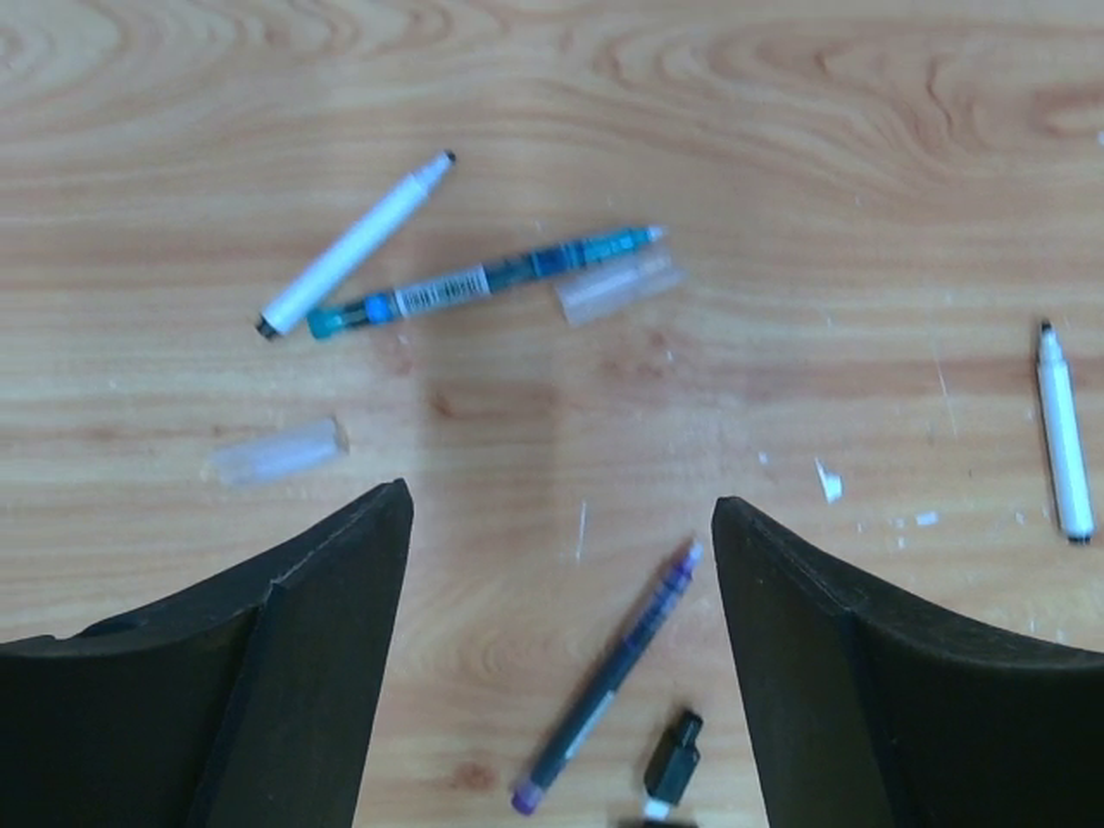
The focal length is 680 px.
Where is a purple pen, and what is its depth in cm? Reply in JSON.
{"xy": [595, 697], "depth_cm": 24.5}
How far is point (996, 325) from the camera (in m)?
0.246
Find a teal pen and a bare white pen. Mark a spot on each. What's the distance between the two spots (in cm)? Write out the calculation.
Teal pen: at (476, 283), depth ≈ 22.0 cm
Bare white pen: at (363, 240), depth ≈ 21.6 cm
Difference in the image plane ≈ 3.9 cm
Depth difference = 22.0 - 21.6 = 0.4 cm
Distance = √(difference in the image plane² + depth difference²) = √(3.9² + 0.4²) = 3.9 cm
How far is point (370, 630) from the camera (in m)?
0.121
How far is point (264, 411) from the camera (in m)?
0.228
